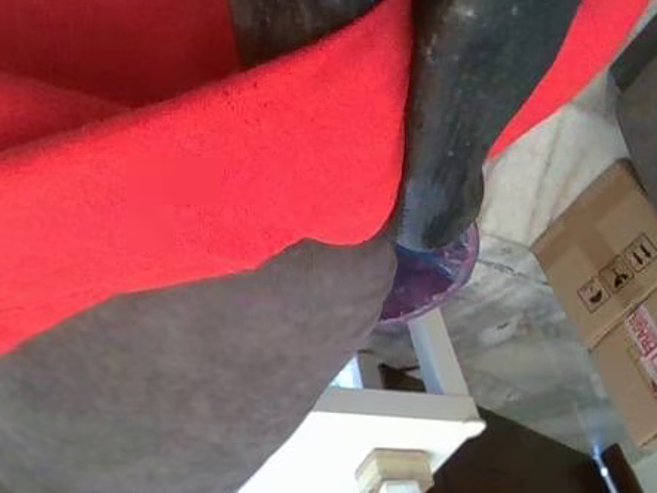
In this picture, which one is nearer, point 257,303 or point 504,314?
point 257,303

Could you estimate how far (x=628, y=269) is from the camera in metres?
0.96

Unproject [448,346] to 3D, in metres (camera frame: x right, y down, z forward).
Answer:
(0.215, 0.180, 1.050)

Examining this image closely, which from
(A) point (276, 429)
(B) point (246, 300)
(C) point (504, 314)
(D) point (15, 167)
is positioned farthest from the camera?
(C) point (504, 314)

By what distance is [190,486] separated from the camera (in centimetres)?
48.8

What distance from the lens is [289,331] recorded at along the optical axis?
0.36 meters

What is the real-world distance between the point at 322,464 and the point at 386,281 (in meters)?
0.68

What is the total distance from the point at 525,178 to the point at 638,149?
0.26 m

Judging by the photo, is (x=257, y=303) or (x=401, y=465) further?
(x=401, y=465)

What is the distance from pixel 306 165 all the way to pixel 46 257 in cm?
3.2

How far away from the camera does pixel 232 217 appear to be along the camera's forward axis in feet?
0.22

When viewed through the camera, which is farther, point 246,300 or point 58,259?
point 246,300

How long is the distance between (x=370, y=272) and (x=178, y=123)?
1.041 feet

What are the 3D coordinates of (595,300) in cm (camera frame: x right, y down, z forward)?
(46.1, 9.4, 101.2)

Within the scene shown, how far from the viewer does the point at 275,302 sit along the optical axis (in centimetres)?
34.8

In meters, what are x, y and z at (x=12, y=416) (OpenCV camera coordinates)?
(-0.250, 0.135, 0.457)

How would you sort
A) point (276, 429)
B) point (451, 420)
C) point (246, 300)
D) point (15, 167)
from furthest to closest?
1. point (451, 420)
2. point (276, 429)
3. point (246, 300)
4. point (15, 167)

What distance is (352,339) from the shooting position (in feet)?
1.30

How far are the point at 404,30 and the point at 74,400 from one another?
1.365ft

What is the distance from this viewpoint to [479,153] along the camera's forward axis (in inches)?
2.64

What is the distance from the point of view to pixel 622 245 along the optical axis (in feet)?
3.23

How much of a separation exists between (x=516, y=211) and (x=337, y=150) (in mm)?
1095

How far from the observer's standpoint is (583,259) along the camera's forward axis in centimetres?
104.7
